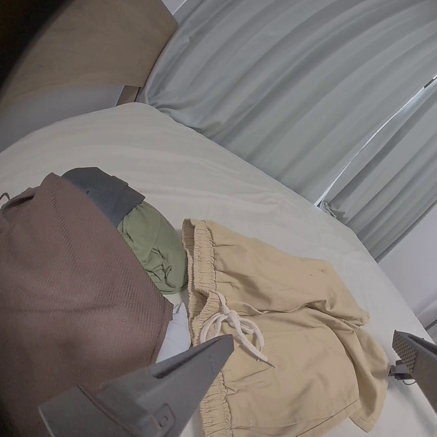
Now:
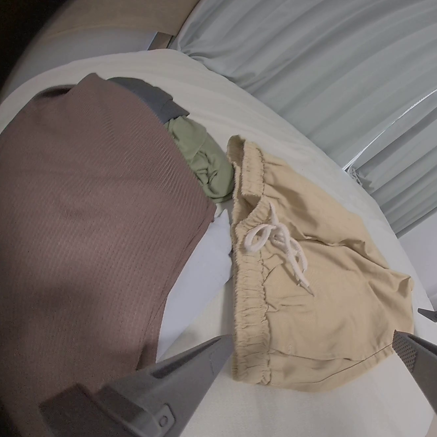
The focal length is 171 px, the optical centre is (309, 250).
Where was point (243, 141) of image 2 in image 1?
[193, 227]
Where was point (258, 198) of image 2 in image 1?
[207, 293]
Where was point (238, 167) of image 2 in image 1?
[191, 256]
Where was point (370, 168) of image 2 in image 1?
[341, 200]
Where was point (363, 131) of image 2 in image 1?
[330, 166]
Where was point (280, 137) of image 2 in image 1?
[245, 190]
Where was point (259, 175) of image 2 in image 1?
[210, 263]
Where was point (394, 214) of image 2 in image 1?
[371, 240]
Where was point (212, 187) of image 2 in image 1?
[169, 282]
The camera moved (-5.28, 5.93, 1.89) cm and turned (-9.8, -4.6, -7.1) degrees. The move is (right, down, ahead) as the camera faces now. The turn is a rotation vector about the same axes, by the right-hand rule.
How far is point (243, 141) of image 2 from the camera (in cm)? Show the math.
In image 1: (193, 227)
Lens distortion: too large to triangulate
Estimated depth ≈ 21.0 cm
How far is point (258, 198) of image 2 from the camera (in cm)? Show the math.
In image 1: (207, 293)
Lens distortion: too large to triangulate
Estimated depth ≈ 17.5 cm
